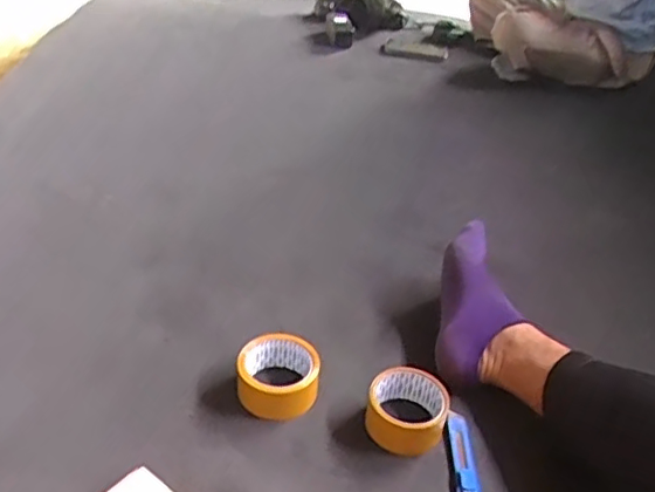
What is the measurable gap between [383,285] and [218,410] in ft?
0.91

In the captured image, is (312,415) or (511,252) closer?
(312,415)

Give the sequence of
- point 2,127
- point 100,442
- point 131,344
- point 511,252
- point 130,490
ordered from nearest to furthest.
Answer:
point 130,490, point 100,442, point 131,344, point 2,127, point 511,252

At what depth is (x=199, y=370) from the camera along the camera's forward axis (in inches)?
31.27

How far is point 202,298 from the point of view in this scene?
2.796 ft

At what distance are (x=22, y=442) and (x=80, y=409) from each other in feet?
0.21

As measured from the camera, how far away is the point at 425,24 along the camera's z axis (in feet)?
5.62

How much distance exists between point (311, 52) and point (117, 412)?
1117mm

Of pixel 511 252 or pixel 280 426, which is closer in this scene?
pixel 280 426

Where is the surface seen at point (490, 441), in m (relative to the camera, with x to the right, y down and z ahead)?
(0.173, 0.206, 0.726)

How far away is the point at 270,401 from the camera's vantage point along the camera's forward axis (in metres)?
0.76

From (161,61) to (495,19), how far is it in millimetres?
850

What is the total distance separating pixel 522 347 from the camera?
0.78 meters

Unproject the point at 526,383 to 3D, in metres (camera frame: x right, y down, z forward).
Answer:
(0.224, 0.154, 0.771)

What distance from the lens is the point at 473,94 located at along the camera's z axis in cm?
102.1

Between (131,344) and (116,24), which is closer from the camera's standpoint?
(131,344)

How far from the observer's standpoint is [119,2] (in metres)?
1.57

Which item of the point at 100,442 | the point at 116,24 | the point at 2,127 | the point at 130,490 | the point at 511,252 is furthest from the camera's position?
the point at 116,24

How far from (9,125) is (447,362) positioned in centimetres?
88.6

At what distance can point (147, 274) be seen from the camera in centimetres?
90.6

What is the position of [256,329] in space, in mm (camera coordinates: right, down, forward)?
(-85, 100, 821)

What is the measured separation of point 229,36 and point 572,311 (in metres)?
1.02

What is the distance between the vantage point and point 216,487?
0.69m
